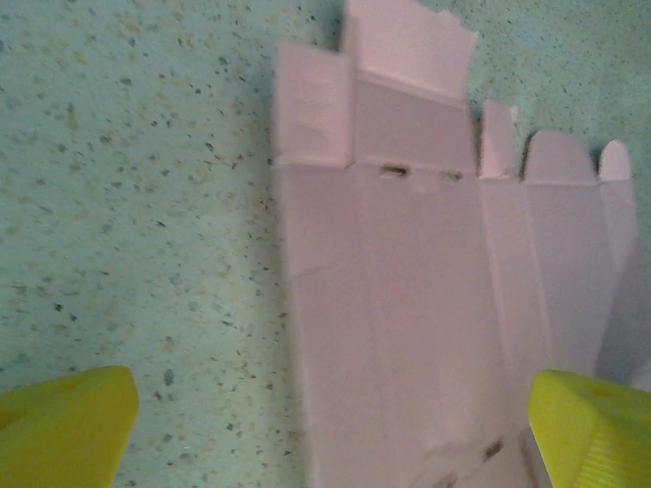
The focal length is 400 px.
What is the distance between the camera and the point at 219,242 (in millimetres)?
152

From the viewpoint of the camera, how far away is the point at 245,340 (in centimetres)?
15.2

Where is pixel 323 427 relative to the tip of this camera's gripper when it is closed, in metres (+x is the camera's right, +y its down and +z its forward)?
(-0.002, 0.042, 0.070)

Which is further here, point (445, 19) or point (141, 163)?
point (445, 19)

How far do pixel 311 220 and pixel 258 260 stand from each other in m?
0.030

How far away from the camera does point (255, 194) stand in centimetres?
16.2

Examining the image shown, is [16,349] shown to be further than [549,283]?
No

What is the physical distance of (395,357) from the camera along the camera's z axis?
0.607 ft

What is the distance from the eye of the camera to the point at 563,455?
8.0 cm

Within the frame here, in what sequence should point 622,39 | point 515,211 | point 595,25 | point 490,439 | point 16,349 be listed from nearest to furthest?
point 16,349, point 490,439, point 515,211, point 595,25, point 622,39

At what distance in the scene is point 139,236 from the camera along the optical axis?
138 mm

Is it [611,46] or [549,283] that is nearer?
[549,283]

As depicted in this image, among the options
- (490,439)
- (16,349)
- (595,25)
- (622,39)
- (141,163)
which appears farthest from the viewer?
(622,39)

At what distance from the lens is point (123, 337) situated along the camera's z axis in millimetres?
131

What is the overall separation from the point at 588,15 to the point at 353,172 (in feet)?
1.025

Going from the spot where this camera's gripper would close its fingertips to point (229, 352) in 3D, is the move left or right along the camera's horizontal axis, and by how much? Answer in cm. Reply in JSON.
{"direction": "left", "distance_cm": 3.7}

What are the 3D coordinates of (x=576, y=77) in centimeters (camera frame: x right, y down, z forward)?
(20.1, -13.3, 31.5)

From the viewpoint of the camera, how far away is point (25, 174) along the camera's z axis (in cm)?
12.3

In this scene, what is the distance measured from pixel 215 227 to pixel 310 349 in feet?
0.207

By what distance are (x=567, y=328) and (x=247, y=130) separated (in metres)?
0.240

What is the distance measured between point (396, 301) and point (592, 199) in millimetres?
214

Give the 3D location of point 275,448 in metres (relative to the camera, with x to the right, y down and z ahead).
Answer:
(-0.019, 0.079, 0.152)

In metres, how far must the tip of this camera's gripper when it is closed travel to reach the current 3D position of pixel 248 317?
0.068

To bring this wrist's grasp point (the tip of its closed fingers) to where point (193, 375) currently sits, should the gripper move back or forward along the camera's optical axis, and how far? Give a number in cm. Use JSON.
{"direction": "forward", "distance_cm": 4.7}

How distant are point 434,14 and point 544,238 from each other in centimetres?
15.6

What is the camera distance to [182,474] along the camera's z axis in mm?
134

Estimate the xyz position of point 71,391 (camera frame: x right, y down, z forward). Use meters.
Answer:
(-0.049, 0.029, 0.076)
